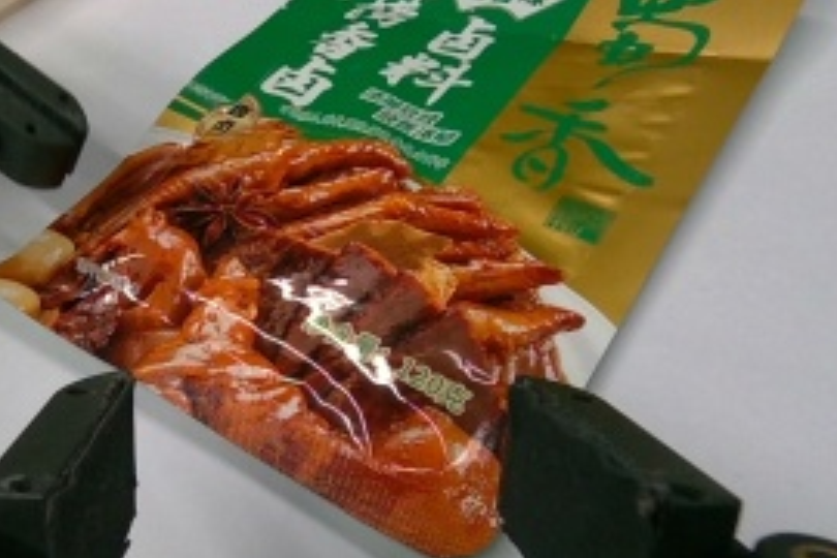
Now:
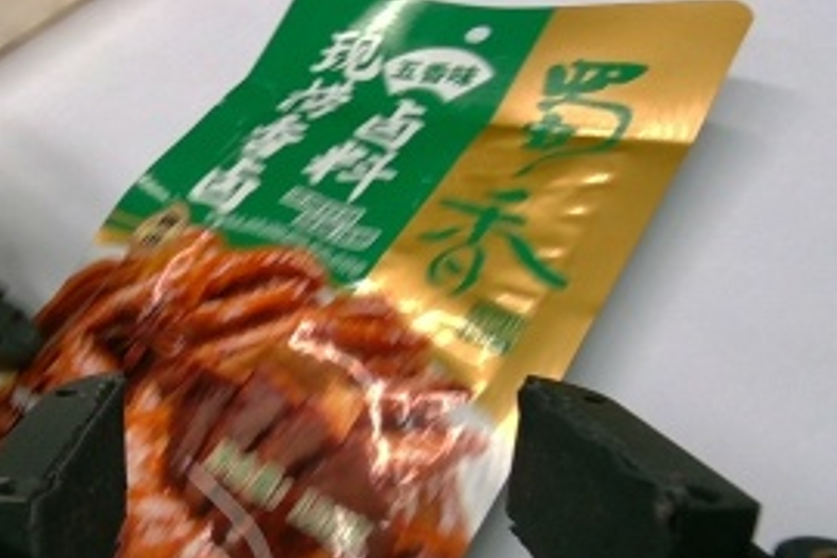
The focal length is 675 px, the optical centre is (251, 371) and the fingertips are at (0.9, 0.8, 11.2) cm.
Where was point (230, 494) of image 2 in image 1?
[327, 358]
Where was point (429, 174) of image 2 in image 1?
[506, 83]
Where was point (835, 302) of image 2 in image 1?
out of view
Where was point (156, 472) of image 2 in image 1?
[245, 339]
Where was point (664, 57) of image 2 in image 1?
out of view
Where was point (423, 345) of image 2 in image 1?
[514, 232]
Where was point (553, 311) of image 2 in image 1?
[639, 206]
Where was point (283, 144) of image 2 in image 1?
[355, 48]
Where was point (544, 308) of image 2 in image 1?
[629, 203]
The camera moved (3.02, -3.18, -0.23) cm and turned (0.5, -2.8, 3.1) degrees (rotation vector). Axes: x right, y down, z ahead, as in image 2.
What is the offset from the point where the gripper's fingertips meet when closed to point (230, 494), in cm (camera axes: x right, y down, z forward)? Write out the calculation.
Same point in image 1: (327, 358)
Lens distortion: small
Corrected for the turn = (327, 358) rotated by (-0.5, 2.8, -3.1) degrees = (360, 359)
Shift in y = 359 − 494 = -135 px
Pixels from centre = 359 − 371 = -12 px
Depth = (focal length × move down − pixels from centre × move ahead) / shift = (675 × (-3.18) − (-12) × (-0.23)) / (-135) = (-2146.5 − 2.76) / (-135) = -2149.26 / (-135) = 15.9 cm
Right of the camera = (x − centre x) × depth / focal length = (230 − 251) × 15.9 / 675 = -0.5 cm
Down from the camera = (y − centre y) × depth / focal length = (494 − 371) × 15.9 / 675 = 2.9 cm
Offset = (right, down, depth) − fingertips = (-0.5, 2.9, 15.9) − (0.9, 0.8, 11.2) = (-1.4, 2.1, 4.7) cm
If I closed now, would that point be between the fingertips? no
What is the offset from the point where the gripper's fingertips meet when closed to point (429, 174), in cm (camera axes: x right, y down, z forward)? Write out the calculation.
Same point in image 1: (506, 83)
Lens distortion: small
Corrected for the turn = (506, 83) rotated by (-0.5, 2.8, -3.1) degrees = (527, 70)
Shift in y = 70 − 174 = -104 px
Pixels from centre = 70 − 371 = -301 px
Depth = (focal length × move down − pixels from centre × move ahead) / shift = (675 × (-3.18) − (-301) × (-0.23)) / (-104) = (-2146.5 − 69.23) / (-104) = -2215.73 / (-104) = 21.3 cm
Right of the camera = (x − centre x) × depth / focal length = (429 − 251) × 21.3 / 675 = 5.6 cm
Down from the camera = (y − centre y) × depth / focal length = (174 − 371) × 21.3 / 675 = -6.2 cm
Offset = (right, down, depth) − fingertips = (5.6, -6.2, 21.3) − (0.9, 0.8, 11.2) = (4.7, -7.0, 10.1) cm
If I closed now, would that point be between the fingertips? no
